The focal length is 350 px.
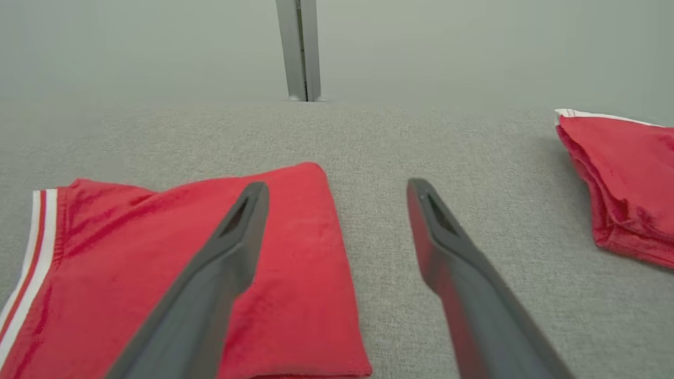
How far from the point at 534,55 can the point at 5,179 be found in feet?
2.72

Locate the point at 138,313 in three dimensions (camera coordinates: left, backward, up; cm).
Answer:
(11.2, -19.6, -7.0)

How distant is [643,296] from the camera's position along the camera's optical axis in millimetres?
231

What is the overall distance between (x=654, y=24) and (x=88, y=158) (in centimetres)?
90.3

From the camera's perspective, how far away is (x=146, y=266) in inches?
8.38

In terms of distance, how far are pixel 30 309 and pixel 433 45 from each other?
2.281ft

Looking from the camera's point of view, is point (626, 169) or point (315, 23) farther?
point (315, 23)

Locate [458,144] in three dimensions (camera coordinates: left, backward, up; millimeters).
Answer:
(-125, -363, 47)

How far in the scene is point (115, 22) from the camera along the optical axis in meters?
0.72

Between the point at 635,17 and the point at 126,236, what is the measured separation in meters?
0.83

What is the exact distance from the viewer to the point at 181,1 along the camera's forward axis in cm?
66.9

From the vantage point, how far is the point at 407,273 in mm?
245

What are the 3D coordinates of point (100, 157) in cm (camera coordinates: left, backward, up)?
(25.3, -35.8, 3.4)

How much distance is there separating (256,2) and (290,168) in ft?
1.71

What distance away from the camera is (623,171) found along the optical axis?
26.5 cm

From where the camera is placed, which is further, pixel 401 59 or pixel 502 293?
pixel 401 59

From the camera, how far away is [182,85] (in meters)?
0.80

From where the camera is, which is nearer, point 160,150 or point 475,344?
point 475,344

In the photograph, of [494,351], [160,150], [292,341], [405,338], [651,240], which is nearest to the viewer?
[494,351]

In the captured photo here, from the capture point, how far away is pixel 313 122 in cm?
40.5

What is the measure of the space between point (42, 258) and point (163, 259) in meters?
0.09

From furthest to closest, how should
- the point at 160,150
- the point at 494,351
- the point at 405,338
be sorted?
the point at 160,150 → the point at 405,338 → the point at 494,351

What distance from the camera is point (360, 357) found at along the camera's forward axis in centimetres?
19.1
